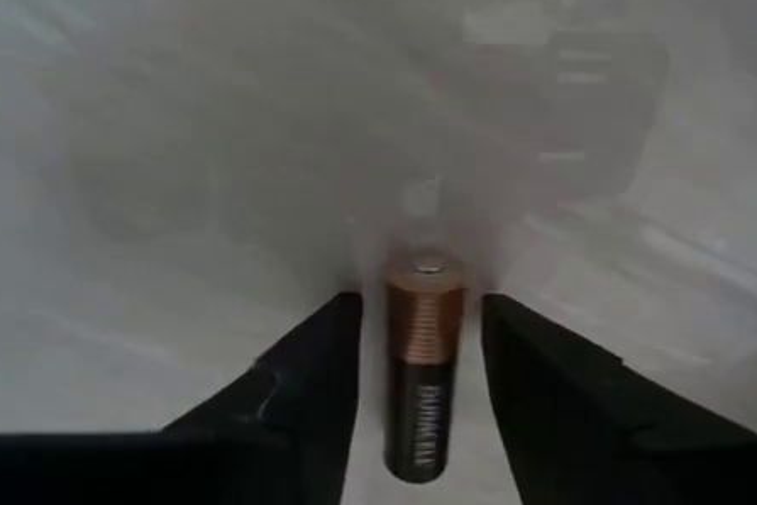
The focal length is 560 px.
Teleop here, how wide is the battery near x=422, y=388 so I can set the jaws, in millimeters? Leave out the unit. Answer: 12
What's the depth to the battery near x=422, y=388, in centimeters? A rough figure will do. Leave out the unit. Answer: 10
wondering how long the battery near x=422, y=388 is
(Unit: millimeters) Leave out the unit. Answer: 45
